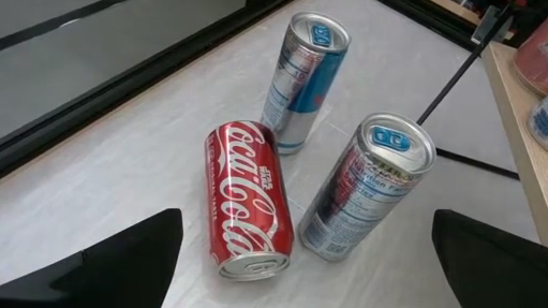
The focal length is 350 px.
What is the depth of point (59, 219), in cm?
27.6
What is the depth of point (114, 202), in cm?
29.5
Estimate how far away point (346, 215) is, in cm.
25.2
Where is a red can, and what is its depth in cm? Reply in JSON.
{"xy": [250, 221], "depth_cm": 24.1}
